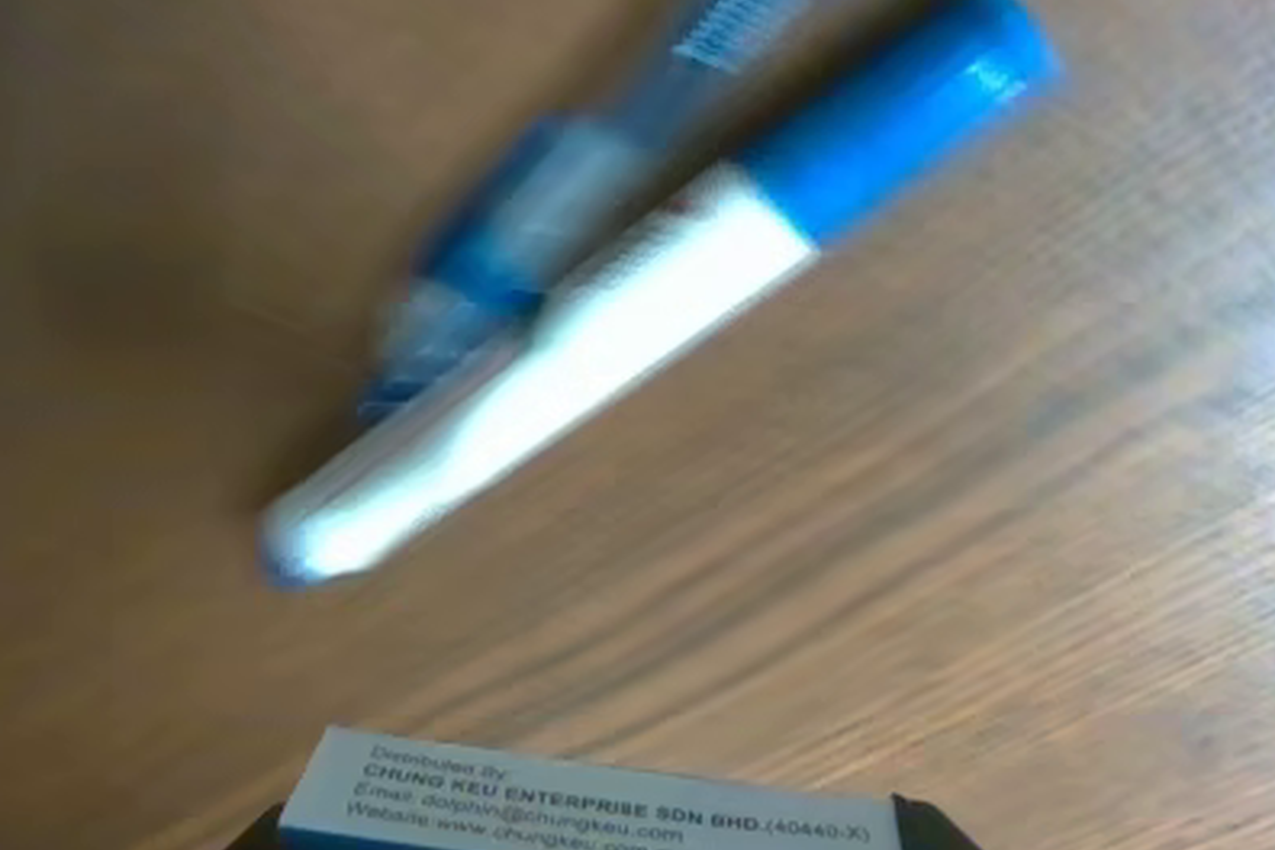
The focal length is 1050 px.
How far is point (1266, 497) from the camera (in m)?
0.16
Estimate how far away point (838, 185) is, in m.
0.14
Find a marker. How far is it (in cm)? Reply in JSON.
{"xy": [748, 226], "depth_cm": 13.9}
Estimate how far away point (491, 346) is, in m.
0.16
